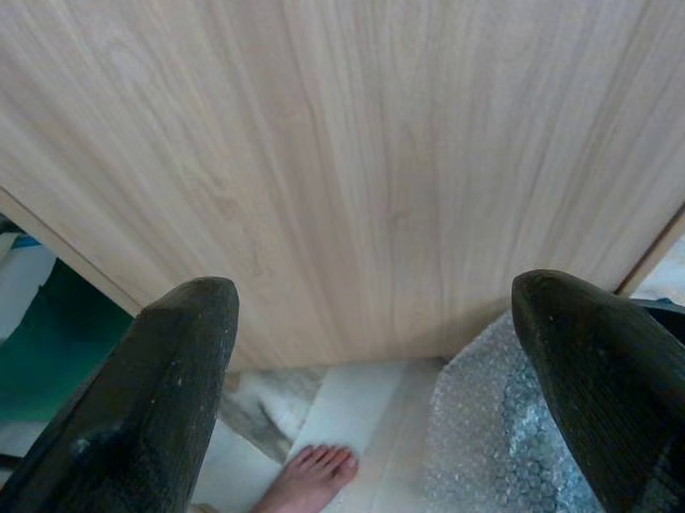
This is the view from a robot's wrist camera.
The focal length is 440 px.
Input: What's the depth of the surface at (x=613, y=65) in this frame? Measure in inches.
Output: 10.5 inches
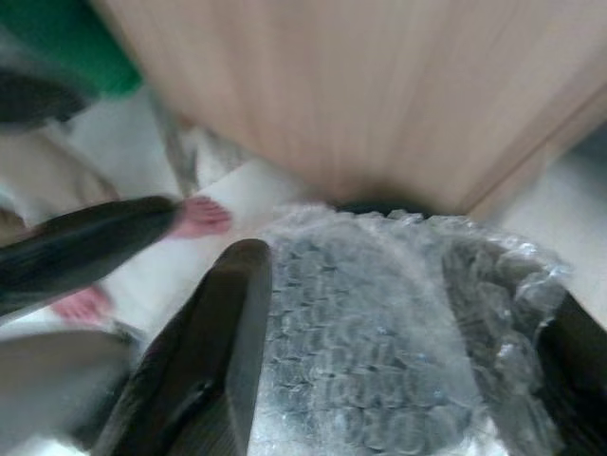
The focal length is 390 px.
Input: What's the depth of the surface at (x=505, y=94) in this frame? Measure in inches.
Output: 10.8 inches
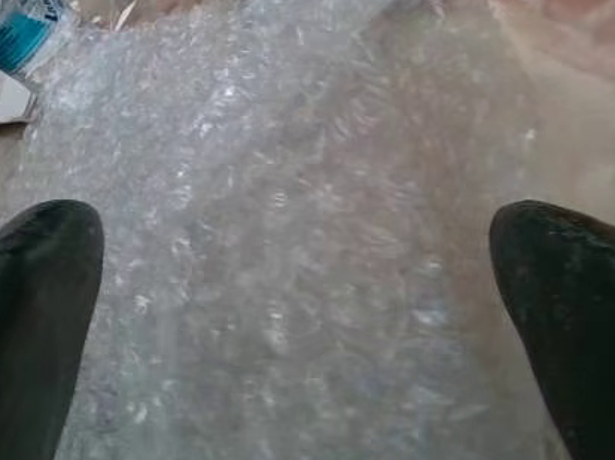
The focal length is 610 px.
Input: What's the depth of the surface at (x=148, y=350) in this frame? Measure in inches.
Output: 5.3 inches
